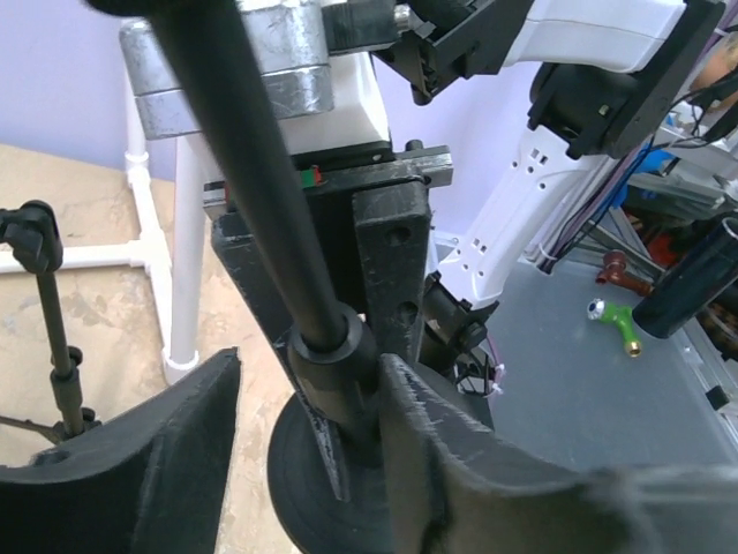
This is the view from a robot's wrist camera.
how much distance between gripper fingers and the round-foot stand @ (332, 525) ~10.7 cm
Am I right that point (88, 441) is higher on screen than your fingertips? no
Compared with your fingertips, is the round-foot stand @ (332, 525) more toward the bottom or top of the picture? bottom
